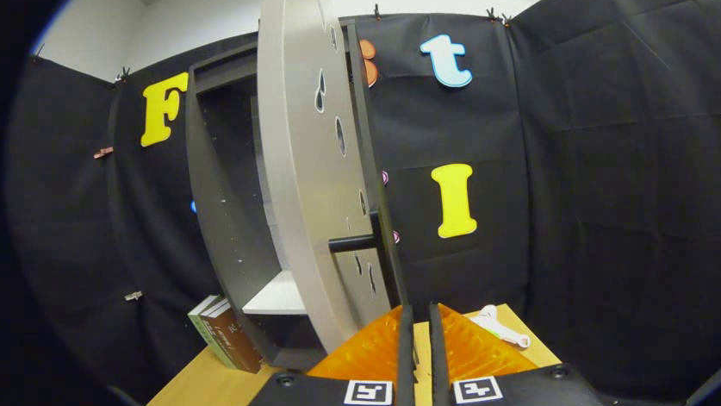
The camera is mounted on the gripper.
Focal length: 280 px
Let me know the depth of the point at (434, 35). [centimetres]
97.9 centimetres

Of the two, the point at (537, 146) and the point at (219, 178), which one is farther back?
The point at (537, 146)

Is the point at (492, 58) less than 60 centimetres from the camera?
Nope

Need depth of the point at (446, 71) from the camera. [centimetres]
98.7 centimetres

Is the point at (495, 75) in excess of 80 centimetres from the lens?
Yep

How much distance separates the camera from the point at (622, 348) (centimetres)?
53.3 centimetres

